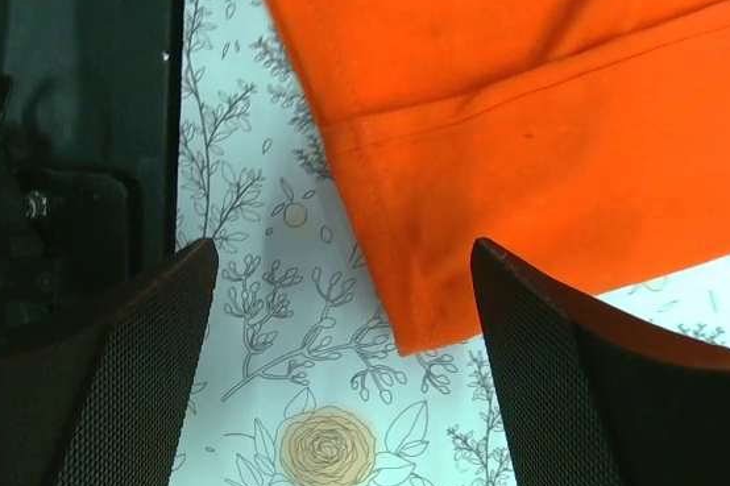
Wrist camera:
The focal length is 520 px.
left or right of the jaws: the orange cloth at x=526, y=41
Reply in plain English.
To bring the tool in line with the orange cloth at x=526, y=41, nudge it right.
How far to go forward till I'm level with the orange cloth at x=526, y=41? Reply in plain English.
The forward distance from the fingertips along the tool axis to the orange cloth at x=526, y=41 is 7.3 centimeters.
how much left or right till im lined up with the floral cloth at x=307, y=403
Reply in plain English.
With respect to the gripper tips, the lateral displacement of the floral cloth at x=307, y=403 is 1.4 centimeters to the left.
